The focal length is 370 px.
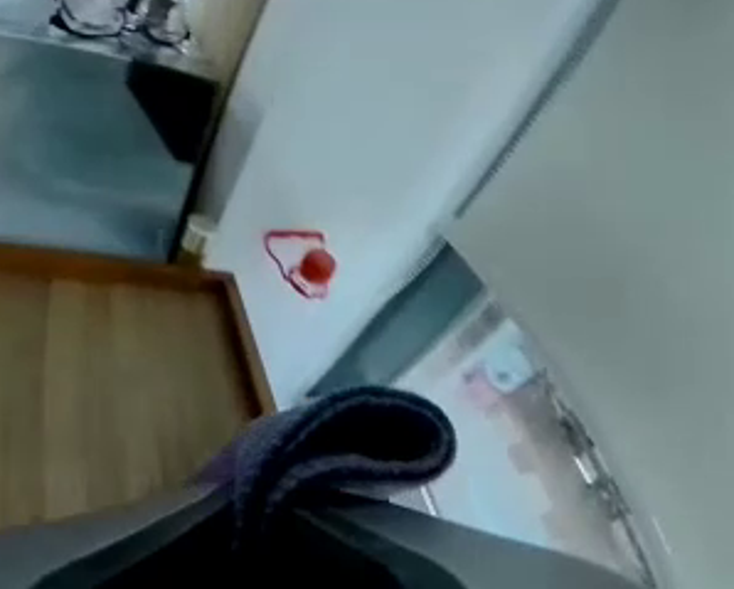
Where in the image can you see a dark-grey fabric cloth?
[348, 432]

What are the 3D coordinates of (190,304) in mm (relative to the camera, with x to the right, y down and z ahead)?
(-132, 7, 258)

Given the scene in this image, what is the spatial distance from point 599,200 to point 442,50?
0.564 feet

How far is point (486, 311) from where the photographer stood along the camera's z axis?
57.8 cm

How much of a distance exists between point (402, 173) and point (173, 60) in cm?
22.5

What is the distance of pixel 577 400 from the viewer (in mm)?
284

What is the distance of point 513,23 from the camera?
28.9 centimetres

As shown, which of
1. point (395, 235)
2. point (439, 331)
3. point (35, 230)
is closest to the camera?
point (35, 230)

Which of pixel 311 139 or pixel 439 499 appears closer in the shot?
pixel 311 139

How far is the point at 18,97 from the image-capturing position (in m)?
0.15

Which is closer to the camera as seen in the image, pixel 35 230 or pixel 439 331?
pixel 35 230

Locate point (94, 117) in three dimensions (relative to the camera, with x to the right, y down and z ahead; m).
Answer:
(-0.172, -0.123, 0.188)

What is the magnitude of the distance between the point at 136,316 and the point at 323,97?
215mm

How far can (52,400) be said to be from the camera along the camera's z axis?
151mm

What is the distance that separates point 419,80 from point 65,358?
335 mm

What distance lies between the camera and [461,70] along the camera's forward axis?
302mm

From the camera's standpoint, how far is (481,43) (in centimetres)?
29.0

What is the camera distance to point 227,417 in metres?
0.22
